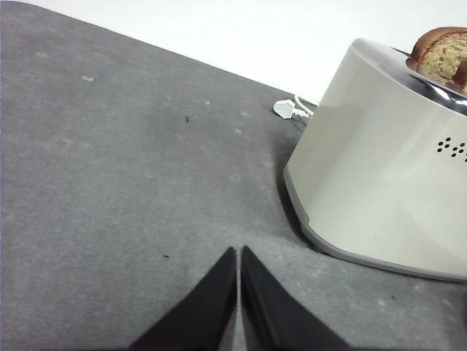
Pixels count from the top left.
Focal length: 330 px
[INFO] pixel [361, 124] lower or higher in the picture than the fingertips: higher
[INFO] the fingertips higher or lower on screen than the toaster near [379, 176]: lower
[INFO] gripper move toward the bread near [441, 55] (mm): right by 191, up by 68, forward by 230
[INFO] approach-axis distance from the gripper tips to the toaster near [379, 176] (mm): 149
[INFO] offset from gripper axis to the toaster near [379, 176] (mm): right by 114, down by 24
